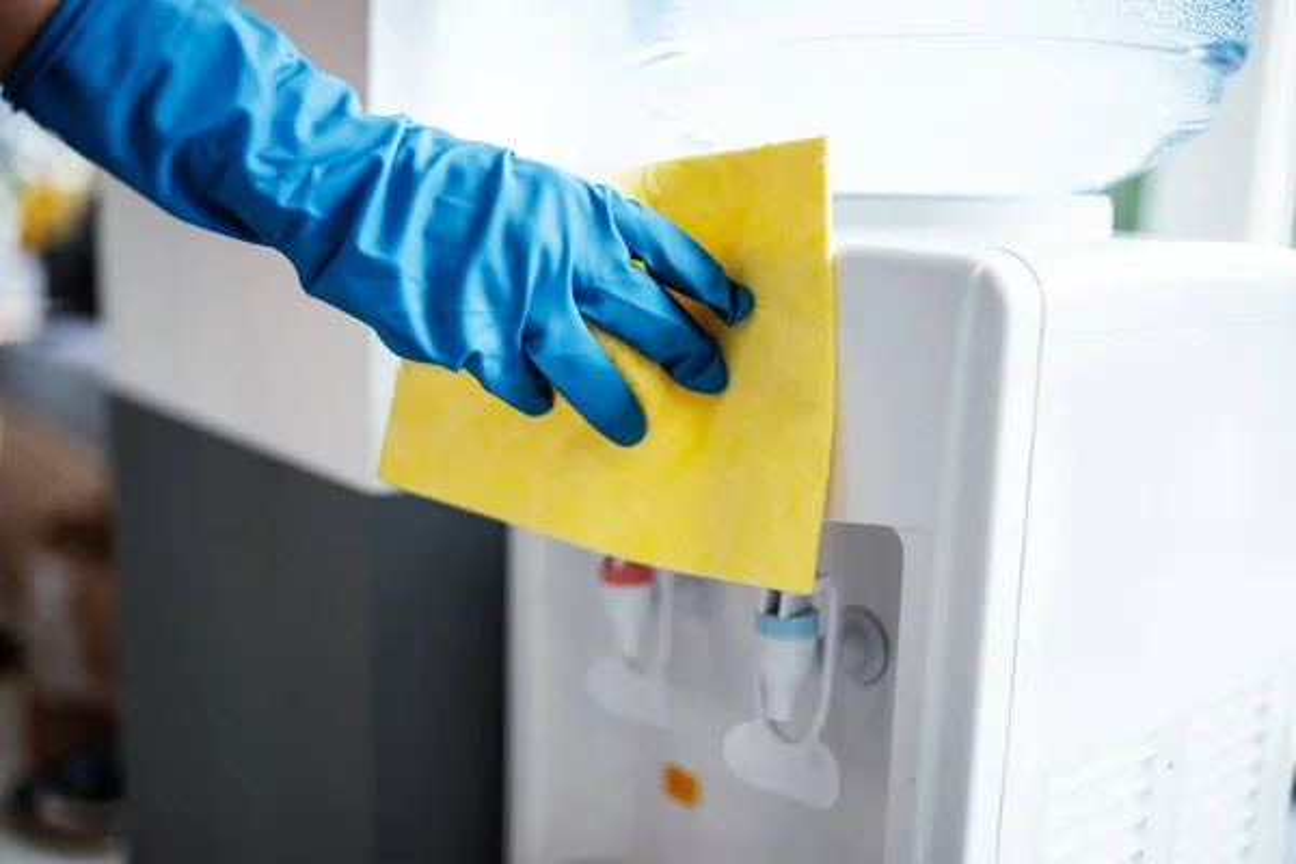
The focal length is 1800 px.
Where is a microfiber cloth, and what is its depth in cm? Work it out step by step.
Position in the image: (694, 443)
Endpoints: (521, 525), (828, 266)
Apparent span = √((828 − 521)² + (525 − 266)²) = 402 px
Physical span ≈ 17.5 cm
Distance = focal length × physical span ÷ apparent span = 1800 × 17.5 ÷ 402 = 78.4 cm
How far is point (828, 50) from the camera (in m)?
0.863
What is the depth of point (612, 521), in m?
0.812
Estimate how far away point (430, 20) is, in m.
0.960
